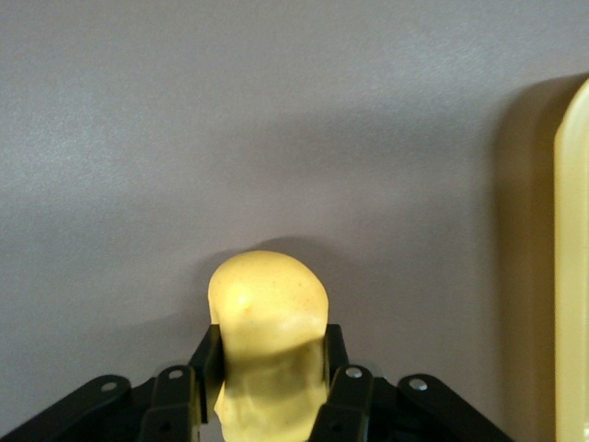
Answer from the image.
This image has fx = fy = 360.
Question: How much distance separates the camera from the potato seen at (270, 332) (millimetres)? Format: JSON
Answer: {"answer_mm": 148}

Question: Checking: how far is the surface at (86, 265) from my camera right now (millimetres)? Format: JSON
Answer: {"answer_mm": 176}

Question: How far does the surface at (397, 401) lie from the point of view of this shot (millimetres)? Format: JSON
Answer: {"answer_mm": 109}

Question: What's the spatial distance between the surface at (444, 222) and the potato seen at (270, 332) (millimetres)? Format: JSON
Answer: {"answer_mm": 107}

